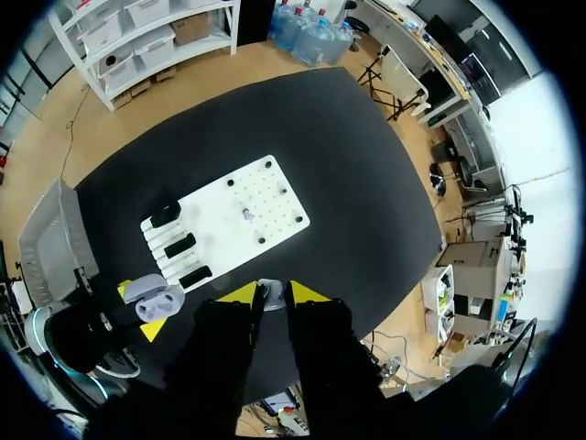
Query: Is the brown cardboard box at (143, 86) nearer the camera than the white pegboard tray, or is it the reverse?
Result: white pegboard tray
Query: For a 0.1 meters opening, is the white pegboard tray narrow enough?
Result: no
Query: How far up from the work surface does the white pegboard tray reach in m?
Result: 0.021
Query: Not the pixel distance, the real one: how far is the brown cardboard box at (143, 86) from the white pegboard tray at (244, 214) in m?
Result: 1.600
